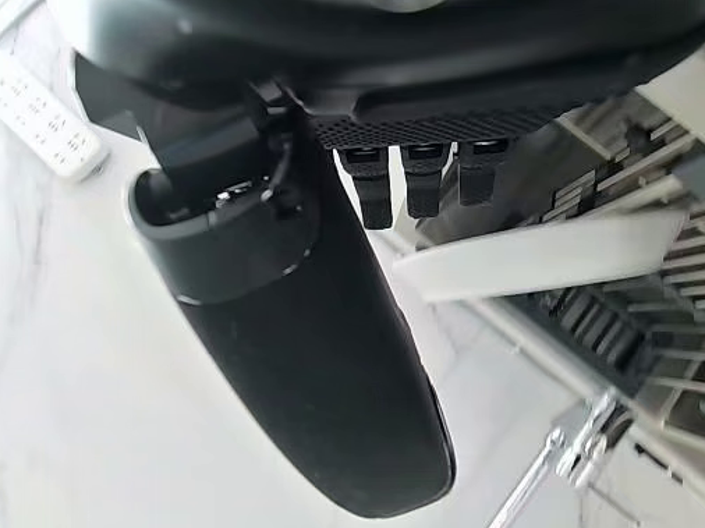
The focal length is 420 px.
<question>Is point (199, 431) at a shallower depth than point (376, 493)?</question>
<answer>no</answer>
<question>Is point (482, 32) at a shallower depth than point (566, 226)?</question>
<answer>yes</answer>
<question>Is point (440, 20) at a shallower depth than point (60, 347)?</question>
<answer>yes</answer>
<question>How far does the camera sit from point (531, 387) (metres)?</question>
<answer>0.528 m</answer>
